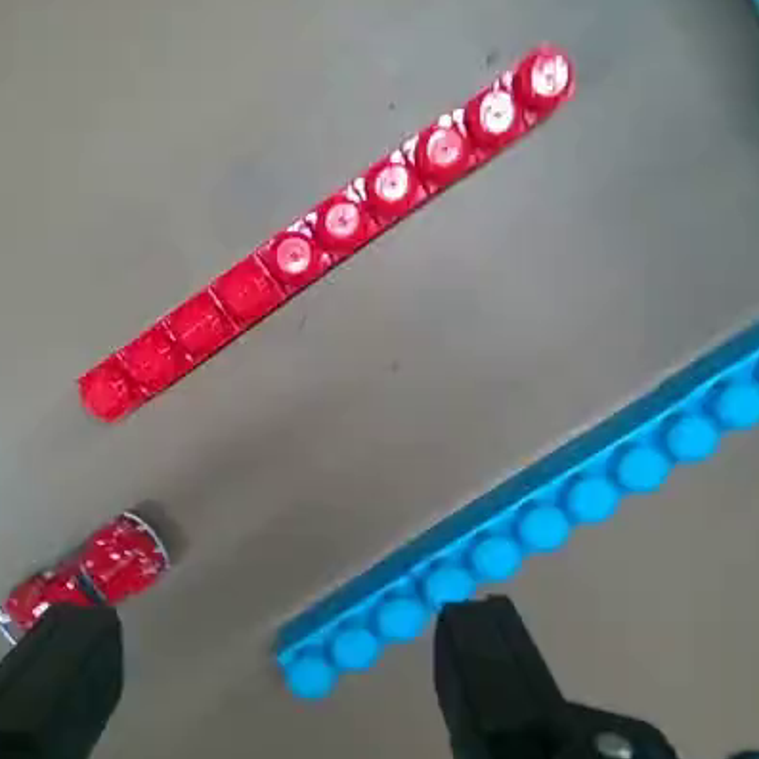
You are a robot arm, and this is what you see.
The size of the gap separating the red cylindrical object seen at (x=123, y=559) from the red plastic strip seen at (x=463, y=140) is 7cm.
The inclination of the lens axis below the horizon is 80°.
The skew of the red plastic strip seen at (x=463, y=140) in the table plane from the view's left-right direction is 34°.
